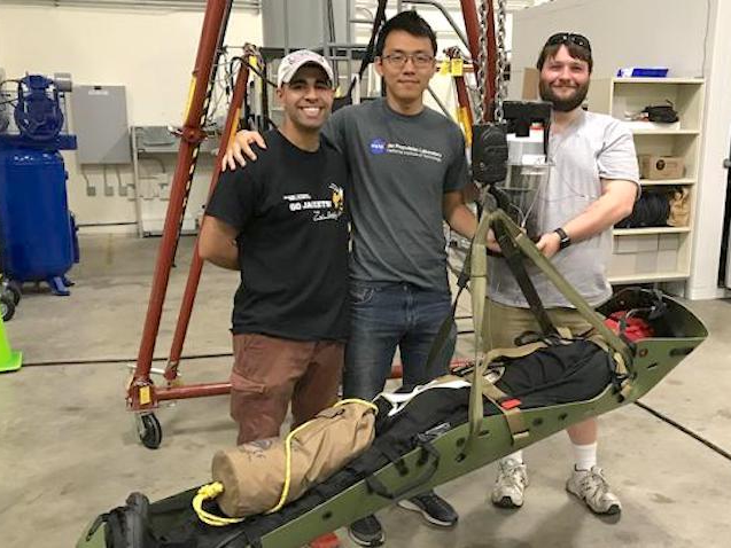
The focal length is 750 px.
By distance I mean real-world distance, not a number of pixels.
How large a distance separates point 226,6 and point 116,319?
132 inches

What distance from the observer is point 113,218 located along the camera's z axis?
9331 millimetres

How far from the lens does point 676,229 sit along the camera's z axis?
581cm

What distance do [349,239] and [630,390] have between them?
911 mm

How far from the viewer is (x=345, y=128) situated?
2250 millimetres

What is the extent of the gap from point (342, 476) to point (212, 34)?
1723 millimetres

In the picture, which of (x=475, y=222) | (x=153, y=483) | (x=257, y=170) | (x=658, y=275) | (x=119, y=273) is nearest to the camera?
(x=257, y=170)

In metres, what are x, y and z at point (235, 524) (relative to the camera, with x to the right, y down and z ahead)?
(-0.28, 0.54, 1.63)

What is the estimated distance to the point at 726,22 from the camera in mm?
5482

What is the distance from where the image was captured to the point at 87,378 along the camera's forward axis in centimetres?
424

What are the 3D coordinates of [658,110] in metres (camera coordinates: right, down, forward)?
(2.23, -1.24, 5.62)

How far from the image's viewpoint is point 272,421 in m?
2.26

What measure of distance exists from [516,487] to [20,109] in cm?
494

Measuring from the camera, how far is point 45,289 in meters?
6.37

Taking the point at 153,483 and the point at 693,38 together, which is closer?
the point at 153,483

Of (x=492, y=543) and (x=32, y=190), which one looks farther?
(x=32, y=190)

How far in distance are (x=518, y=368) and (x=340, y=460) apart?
63 centimetres

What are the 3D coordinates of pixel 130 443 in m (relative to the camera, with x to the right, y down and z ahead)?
(-1.05, 0.76, 3.43)

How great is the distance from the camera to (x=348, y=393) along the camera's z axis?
2.41m

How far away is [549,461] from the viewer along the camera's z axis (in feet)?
10.3

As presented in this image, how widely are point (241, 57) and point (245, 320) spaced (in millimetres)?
1423

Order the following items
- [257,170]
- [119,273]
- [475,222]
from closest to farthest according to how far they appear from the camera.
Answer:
[257,170] → [475,222] → [119,273]

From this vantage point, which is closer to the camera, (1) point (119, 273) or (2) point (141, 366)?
(2) point (141, 366)
